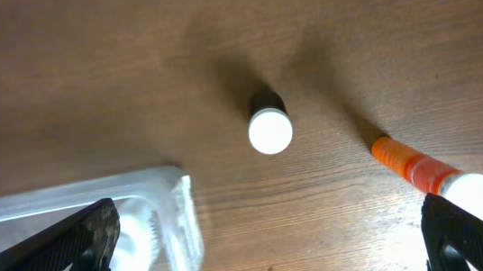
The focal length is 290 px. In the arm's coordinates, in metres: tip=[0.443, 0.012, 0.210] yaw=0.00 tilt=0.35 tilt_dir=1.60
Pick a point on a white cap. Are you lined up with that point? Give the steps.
White cap: at (270, 123)
Going straight down, the gripper lands at: (260, 147)
Error right in the picture ≈ 0.006 m
Error up in the picture ≈ 0.016 m
Picture right, in the arm's axes = (cos(yaw), sin(yaw)) = (cos(0.00), sin(0.00)) = (1.000, 0.000)
Picture up, in the arm's axes = (-sin(yaw), cos(yaw)) = (0.000, 1.000)
Move = error right × picture right + error up × picture up = 0.006 × (1.000, 0.000) + 0.016 × (0.000, 1.000) = (0.006, 0.016) m
Target = tip + move = (0.443, 0.012) + (0.006, 0.016) = (0.449, 0.028) m
Length of the move = √(0.006² + 0.016²) = 0.017 m
Lined up (within 0.02 m)? 0.017 < 0.02, so yes
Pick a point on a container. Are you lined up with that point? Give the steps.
Container: at (15, 212)
Going straight down, the gripper lands at: (260, 147)
Error right in the picture ≈ -0.191 m
Error up in the picture ≈ -0.058 m
Picture right, in the arm's axes = (cos(yaw), sin(yaw)) = (cos(0.00), sin(0.00)) = (1.000, 0.000)
Picture up, in the arm's axes = (-sin(yaw), cos(yaw)) = (0.000, 1.000)
Move = error right × picture right + error up × picture up = -0.191 × (1.000, 0.000) + (-0.058) × (0.000, 1.000) = (-0.191, -0.058) m
Target = tip + move = (0.443, 0.012) + (-0.191, -0.058) = (0.252, -0.046) m
Length of the move = √((-0.191)² + (-0.058)²) = 0.200 m
Lined up (within 0.02 m)? 0.200 ≥ 0.02, so no
